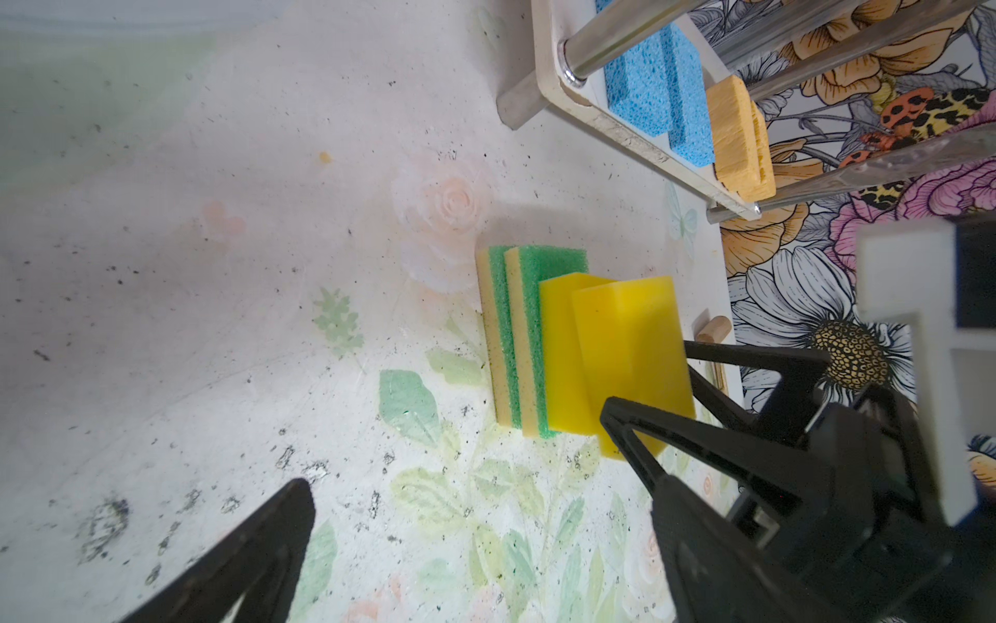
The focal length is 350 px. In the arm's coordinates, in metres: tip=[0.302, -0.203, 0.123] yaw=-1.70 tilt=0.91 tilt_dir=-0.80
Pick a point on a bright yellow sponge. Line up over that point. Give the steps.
Bright yellow sponge: pixel (561, 351)
Going straight down, the gripper lands at: (344, 443)
Error right in the picture ≈ 0.103 m
Error up in the picture ≈ 0.045 m
Picture right, in the arm's axes = (cos(yaw), sin(yaw)) = (cos(-1.70), sin(-1.70)) = (-0.129, -0.992)
Picture up, in the arm's axes = (-sin(yaw), cos(yaw)) = (0.992, -0.129)
Move = error right × picture right + error up × picture up = 0.103 × (-0.129, -0.992) + 0.045 × (0.992, -0.129) = (0.031, -0.108) m
Goal = tip + move = (0.302, -0.203) + (0.031, -0.108) = (0.333, -0.311) m
Distance to move = √(0.031² + (-0.108)²) = 0.112 m
Lined up before moving (within 0.02 m)? 0.112 ≥ 0.02, so no
